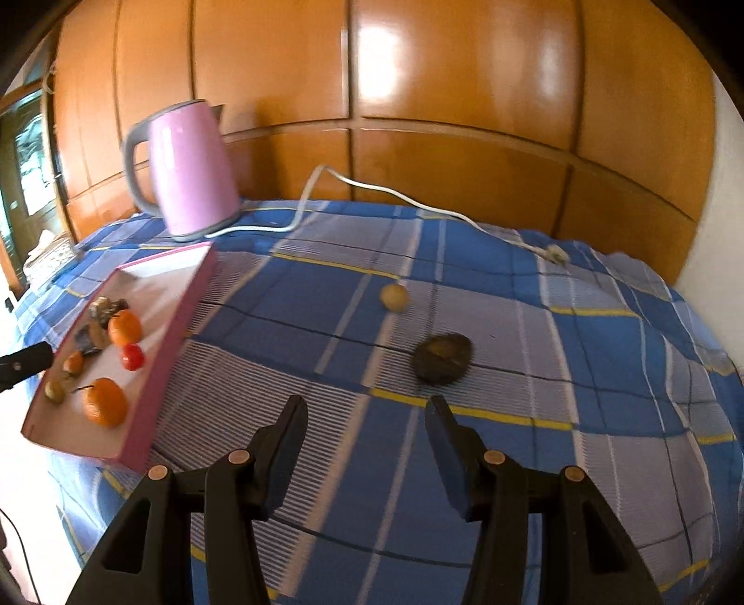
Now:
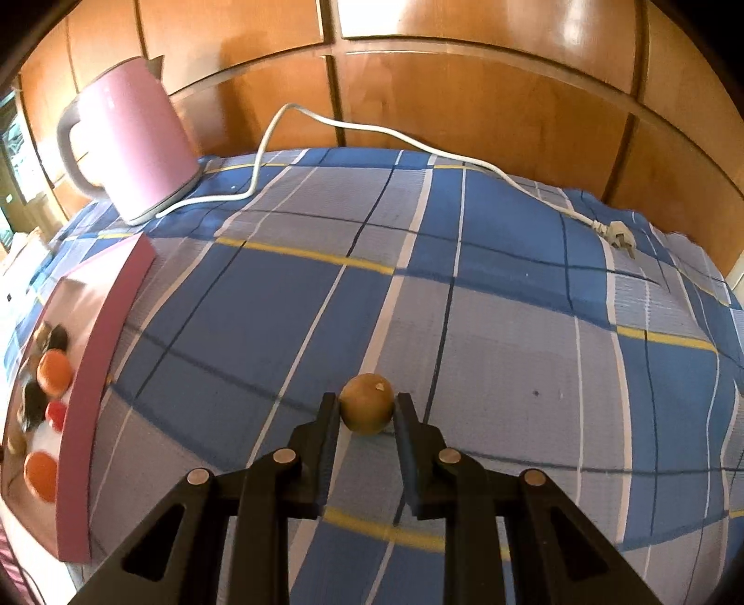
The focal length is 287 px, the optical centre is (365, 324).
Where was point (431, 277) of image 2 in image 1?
[424, 280]
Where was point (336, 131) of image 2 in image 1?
[350, 188]
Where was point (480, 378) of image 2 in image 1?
[456, 327]
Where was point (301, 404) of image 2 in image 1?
[351, 339]
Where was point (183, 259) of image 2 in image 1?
[246, 264]
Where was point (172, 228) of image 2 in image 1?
[227, 245]
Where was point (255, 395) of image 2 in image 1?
[319, 335]
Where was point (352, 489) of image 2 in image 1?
[388, 378]
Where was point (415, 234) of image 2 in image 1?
[411, 258]
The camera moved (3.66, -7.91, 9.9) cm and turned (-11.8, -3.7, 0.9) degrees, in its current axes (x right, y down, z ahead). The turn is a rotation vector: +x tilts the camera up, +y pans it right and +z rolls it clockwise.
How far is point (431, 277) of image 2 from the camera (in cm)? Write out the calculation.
Match in image 1: (424, 280)
Lens distortion: small
Without the rotation = (424, 280) rotated by (11.8, 3.7, -0.9) degrees = (446, 214)
Disparity in y = 214 - 277 = -63 px
Pixels from centre = 214 - 324 = -110 px
Depth = (focal length × move down - pixels from centre × move ahead) / disparity = (287 × (-7.91) - (-110) × 9.9) / (-63) = (-2270.17 - (-1089)) / (-63) = -1181.17 / (-63) = 18.7 cm
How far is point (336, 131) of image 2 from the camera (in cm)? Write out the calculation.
Match in image 1: (350, 188)
Lens distortion: too large to triangulate
Estimated depth ≈ 32.9 cm
